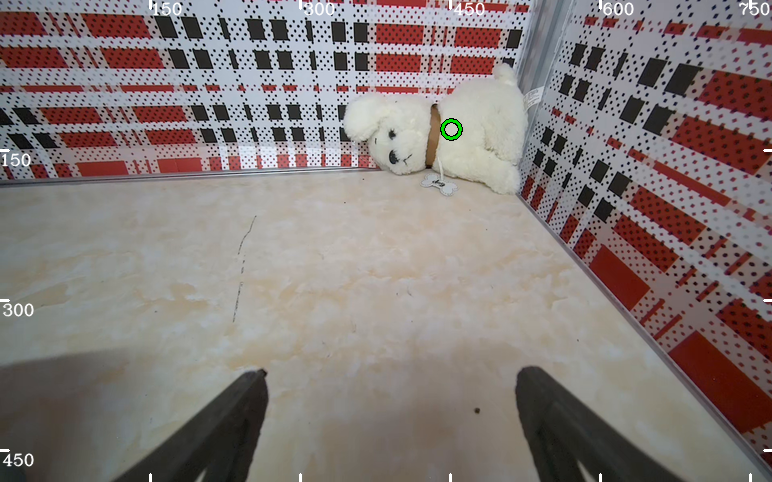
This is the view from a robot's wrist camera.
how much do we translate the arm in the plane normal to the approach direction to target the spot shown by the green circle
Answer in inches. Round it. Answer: Move 4 in right and 2 in up to align with the spot shown by the green circle.
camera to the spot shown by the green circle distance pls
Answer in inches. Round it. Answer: Its depth is about 15 in.
